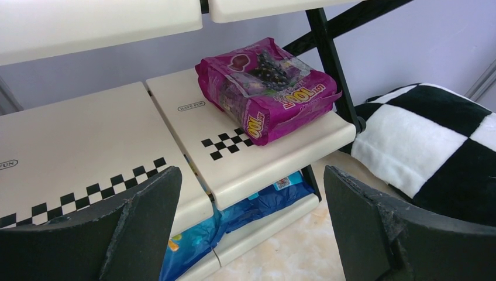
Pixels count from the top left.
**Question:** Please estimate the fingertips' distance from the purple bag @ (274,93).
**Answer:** 19 centimeters

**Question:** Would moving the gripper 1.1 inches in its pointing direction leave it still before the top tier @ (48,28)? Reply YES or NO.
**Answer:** NO

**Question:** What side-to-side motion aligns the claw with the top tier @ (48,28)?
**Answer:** 8 centimeters to the left

